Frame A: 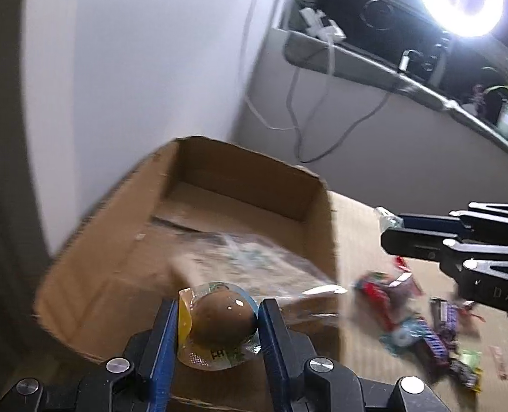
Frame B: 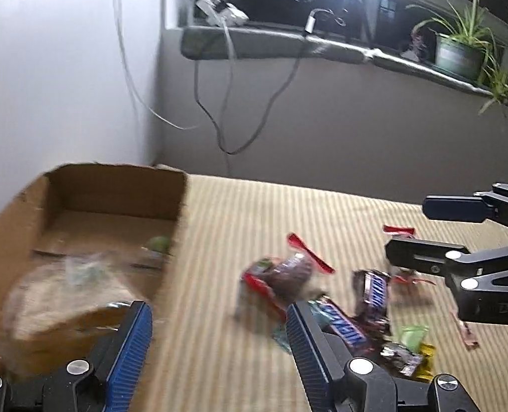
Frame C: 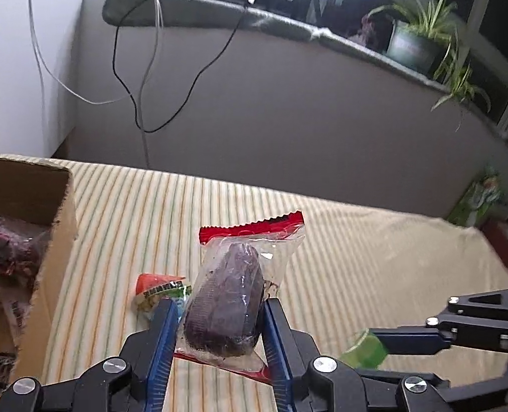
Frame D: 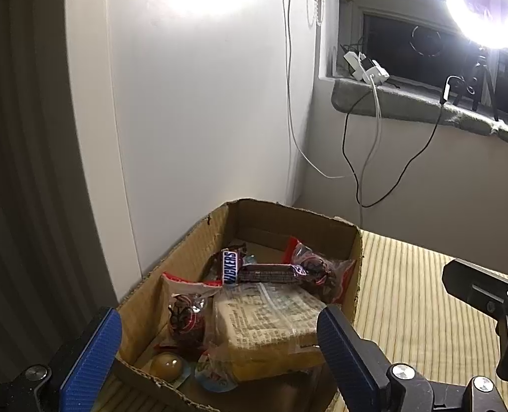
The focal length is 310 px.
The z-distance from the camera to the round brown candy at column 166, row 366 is 21 centimetres.
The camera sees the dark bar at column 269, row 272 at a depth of 29 centimetres.
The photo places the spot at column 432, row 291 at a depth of 34 centimetres.
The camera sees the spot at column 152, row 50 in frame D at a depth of 21 centimetres.
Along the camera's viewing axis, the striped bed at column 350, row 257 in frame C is 32 centimetres out.
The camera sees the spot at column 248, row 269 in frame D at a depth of 30 centimetres.
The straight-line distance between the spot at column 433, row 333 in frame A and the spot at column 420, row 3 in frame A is 142 centimetres.
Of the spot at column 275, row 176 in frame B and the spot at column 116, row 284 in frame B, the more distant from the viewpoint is the spot at column 275, row 176 in frame B.
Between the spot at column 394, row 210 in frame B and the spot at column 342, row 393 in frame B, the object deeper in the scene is the spot at column 394, row 210 in frame B.
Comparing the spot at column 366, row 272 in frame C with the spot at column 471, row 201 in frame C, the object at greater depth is the spot at column 471, row 201 in frame C.
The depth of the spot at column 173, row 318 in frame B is 23 centimetres.
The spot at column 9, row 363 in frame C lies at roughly 12 centimetres from the camera.
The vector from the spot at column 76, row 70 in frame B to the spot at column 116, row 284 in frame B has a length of 31 centimetres.
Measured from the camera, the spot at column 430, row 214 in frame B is 20 centimetres away.
